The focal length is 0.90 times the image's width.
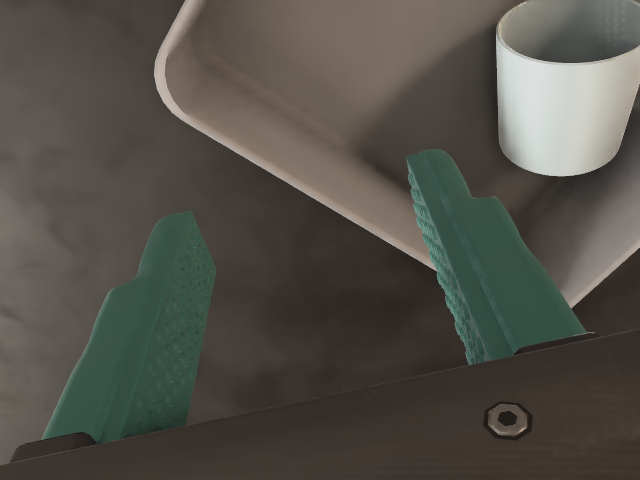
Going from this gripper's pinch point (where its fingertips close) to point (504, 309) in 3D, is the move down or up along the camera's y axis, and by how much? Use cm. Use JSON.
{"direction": "down", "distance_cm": 1.7}

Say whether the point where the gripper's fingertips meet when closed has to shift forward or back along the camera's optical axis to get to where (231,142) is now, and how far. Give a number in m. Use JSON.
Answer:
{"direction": "forward", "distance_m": 0.055}

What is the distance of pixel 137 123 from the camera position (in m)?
0.28

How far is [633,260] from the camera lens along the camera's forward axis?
32.8 cm

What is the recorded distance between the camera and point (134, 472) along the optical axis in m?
0.06

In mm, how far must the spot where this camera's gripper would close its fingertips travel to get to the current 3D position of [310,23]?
130

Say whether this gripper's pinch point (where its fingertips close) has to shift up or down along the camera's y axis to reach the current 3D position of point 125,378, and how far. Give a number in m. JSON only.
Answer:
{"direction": "down", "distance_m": 0.030}

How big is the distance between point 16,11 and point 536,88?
21.7cm

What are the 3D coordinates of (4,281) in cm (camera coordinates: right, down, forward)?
(-17.4, 2.3, 31.9)

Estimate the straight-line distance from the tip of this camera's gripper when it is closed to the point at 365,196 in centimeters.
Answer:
9.8

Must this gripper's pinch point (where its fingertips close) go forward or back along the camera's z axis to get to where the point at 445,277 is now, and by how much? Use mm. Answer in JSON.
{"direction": "back", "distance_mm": 42}

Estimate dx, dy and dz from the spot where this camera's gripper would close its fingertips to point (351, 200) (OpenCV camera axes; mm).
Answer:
(16, -9, 80)

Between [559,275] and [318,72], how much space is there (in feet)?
0.47

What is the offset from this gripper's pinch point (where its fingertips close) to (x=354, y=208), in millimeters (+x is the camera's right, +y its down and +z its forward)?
(17, -6, 76)

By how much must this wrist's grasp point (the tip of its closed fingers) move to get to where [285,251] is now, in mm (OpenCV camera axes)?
(-15, 13, 163)

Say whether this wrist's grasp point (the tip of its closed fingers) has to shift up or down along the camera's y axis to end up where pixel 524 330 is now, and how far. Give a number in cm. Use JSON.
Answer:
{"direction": "down", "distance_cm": 2.0}

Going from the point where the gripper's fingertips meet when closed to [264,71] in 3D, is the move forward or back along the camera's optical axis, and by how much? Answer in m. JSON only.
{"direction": "forward", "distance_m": 0.107}

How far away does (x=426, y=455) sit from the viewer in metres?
0.06

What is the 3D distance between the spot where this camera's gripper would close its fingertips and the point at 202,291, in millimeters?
34

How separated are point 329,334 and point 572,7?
212mm
